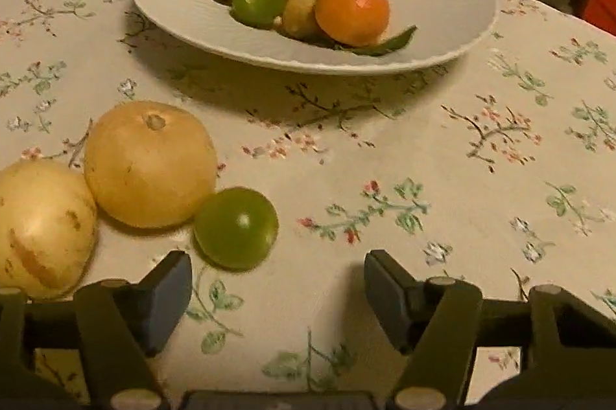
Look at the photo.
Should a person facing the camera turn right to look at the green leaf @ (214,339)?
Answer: yes
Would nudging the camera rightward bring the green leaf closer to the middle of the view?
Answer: no
